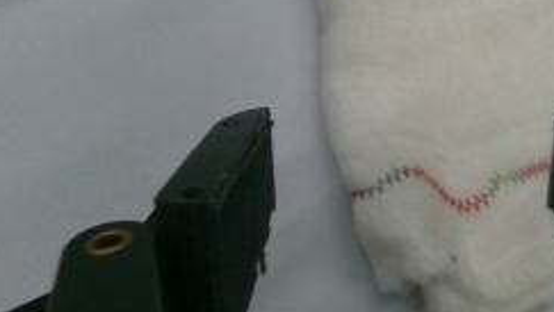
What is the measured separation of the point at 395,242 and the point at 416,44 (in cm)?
6.9

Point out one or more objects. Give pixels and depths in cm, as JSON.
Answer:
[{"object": "cloth", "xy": [482, 69], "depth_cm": 15.6}]

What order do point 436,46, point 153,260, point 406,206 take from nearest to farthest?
1. point 153,260
2. point 406,206
3. point 436,46

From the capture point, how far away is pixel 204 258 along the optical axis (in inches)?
2.80

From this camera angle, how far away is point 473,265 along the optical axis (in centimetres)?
14.1

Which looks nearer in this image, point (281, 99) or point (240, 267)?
point (240, 267)

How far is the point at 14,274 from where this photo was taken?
0.481 ft

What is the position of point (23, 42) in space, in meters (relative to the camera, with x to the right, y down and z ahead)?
(-0.082, -0.038, 0.175)

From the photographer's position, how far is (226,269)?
0.245ft

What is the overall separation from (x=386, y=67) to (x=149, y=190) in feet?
0.27

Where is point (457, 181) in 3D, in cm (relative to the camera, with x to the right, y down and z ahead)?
(5.5, 0.8, 14.7)

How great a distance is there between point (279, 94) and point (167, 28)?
0.05 metres

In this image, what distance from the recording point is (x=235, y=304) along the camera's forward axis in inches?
3.12

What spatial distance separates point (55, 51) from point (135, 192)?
58 millimetres

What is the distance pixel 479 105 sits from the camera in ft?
0.51

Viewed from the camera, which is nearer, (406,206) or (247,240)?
(247,240)

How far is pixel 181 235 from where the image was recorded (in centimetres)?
7.1

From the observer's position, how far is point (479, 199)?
148mm
